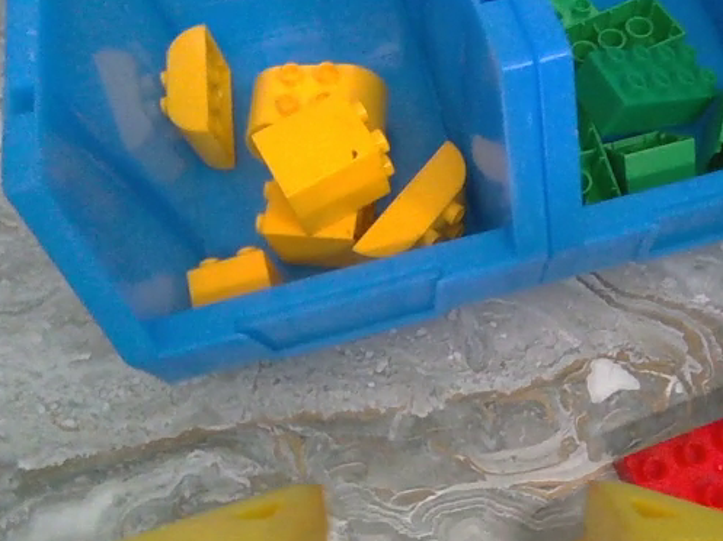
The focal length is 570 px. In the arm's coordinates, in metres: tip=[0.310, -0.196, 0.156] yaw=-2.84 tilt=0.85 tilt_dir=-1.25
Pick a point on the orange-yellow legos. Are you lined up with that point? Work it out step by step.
Orange-yellow legos: pixel (314, 153)
Going straight down, the gripper lands at: (460, 531)
Error right in the picture ≈ -0.053 m
Error up in the picture ≈ 0.127 m
Picture right, in the arm's axes = (cos(yaw), sin(yaw)) = (cos(-2.84), sin(-2.84)) = (-0.955, -0.297)
Picture up, in the arm's axes = (-sin(yaw), cos(yaw)) = (0.297, -0.955)
Move = error right × picture right + error up × picture up = -0.053 × (-0.955, -0.297) + 0.127 × (0.297, -0.955) = (0.088, -0.106) m
New position = tip + move = (0.310, -0.196) + (0.088, -0.106) = (0.398, -0.302) m
Length of the move = √(0.088² + (-0.106)²) = 0.138 m
Lined up (within 0.02 m)? 0.138 ≥ 0.02, so no
